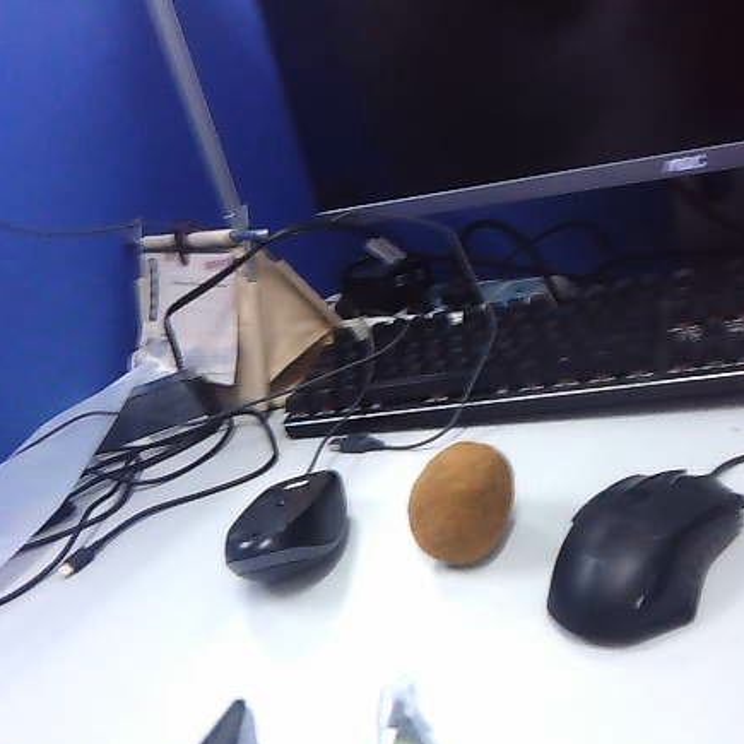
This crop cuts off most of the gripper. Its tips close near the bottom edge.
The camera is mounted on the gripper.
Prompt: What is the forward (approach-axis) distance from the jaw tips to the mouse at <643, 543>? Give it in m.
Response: 0.205 meters

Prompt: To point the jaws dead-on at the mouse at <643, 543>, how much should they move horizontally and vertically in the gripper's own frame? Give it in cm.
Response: Right by 11.8 centimeters and down by 15.1 centimeters

